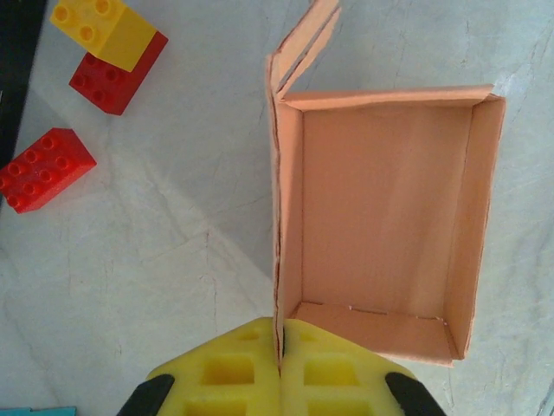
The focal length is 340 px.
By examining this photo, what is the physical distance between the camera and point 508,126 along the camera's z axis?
8.79 inches

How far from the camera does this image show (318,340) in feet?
0.253

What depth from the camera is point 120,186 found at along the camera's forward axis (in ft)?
0.830

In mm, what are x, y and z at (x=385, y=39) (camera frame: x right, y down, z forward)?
(73, -111, 220)

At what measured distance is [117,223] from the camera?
0.848 feet

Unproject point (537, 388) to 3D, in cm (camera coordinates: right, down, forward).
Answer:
(19.9, 13.5, 25.4)

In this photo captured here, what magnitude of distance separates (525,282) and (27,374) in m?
0.405

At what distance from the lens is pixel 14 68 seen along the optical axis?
0.227 meters

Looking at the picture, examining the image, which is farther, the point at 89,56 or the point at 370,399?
the point at 89,56

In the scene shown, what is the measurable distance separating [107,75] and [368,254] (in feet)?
0.683

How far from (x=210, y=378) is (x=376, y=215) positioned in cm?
17.9

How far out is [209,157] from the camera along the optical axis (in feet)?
0.799

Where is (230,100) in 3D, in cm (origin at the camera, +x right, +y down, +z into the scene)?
(-2.9, -7.5, 23.5)

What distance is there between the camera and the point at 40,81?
243mm

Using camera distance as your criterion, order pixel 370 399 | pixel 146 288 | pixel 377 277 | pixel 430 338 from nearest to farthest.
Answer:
pixel 370 399 < pixel 430 338 < pixel 377 277 < pixel 146 288

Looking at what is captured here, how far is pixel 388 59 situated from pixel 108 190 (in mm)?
219

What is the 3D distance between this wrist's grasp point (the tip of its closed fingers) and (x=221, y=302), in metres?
0.179

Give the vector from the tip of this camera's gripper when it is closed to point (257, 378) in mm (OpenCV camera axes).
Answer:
(-5, -2, -26)

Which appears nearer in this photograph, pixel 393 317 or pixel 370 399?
pixel 370 399

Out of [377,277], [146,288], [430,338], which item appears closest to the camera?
[430,338]

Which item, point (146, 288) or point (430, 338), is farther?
point (146, 288)

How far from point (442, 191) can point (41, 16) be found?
29.3cm

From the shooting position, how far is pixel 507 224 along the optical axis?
235 millimetres

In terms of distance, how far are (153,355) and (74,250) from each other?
106 mm

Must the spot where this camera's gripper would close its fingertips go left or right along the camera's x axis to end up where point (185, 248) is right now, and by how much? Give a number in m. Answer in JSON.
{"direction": "left", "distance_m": 0.068}

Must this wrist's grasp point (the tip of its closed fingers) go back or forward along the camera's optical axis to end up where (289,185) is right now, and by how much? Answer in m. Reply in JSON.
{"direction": "forward", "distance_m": 0.115}

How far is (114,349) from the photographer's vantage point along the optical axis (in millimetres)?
279
